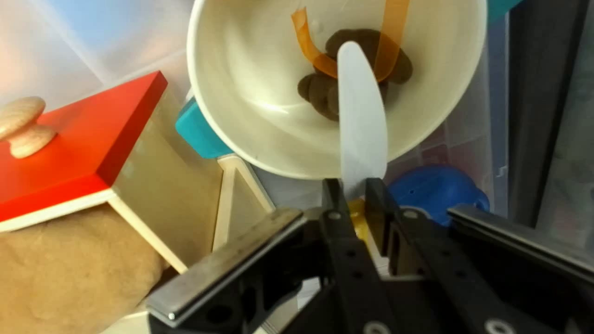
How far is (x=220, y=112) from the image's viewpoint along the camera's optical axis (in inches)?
6.47

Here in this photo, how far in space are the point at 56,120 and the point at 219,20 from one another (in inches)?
4.29

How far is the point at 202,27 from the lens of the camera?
0.137m

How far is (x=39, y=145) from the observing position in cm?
16.4

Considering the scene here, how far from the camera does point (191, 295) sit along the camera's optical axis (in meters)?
0.086

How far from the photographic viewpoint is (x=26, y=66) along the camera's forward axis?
198 millimetres

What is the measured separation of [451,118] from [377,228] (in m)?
0.138

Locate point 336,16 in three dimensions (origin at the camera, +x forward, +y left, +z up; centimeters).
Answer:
(18.6, -2.2, 8.2)

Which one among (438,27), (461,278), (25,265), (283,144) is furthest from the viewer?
(283,144)

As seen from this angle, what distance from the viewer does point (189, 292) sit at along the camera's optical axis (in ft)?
0.288

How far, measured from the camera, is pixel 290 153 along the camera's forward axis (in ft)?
0.642

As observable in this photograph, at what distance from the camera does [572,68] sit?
27.0 centimetres

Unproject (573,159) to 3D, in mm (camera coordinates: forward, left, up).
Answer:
(298, -242, 6)

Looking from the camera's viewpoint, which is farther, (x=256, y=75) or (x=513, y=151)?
(x=513, y=151)

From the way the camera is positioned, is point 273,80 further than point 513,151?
No

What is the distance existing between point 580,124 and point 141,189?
328 millimetres

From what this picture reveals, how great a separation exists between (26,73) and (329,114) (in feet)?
0.589

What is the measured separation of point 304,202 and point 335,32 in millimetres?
148

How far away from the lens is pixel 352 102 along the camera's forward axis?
15.6 cm

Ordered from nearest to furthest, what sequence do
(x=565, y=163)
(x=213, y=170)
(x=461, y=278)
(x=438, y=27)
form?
(x=461, y=278) < (x=438, y=27) < (x=213, y=170) < (x=565, y=163)

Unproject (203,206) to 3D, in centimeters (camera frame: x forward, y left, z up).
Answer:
(20.2, 5.5, -2.3)

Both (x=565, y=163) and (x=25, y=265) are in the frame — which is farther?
(x=565, y=163)

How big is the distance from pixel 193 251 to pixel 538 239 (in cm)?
14.9
